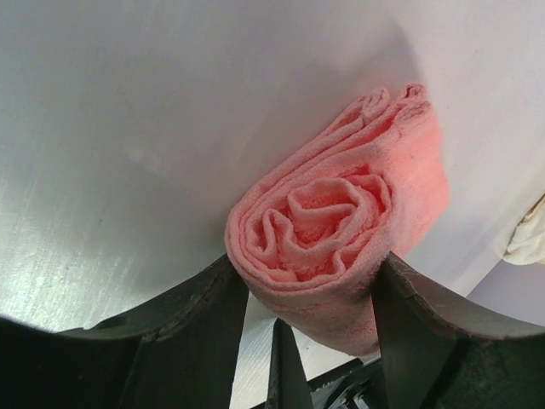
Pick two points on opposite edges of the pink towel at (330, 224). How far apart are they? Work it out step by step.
True size ≈ 8.6 cm
Opposite edges: (285, 320), (391, 99)
Size in the image = √((391 - 285)² + (320 - 99)²) = 245 px
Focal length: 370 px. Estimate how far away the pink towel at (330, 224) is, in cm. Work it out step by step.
Distance from the camera = focal length × true size / size in the image = 370 × 8.6 / 245 = 13.0 cm
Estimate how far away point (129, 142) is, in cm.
8.9
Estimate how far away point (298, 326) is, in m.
0.132
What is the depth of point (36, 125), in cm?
7.4
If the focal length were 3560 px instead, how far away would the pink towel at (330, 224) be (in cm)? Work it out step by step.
Distance from the camera = focal length × true size / size in the image = 3560 × 8.6 / 245 = 125.0 cm
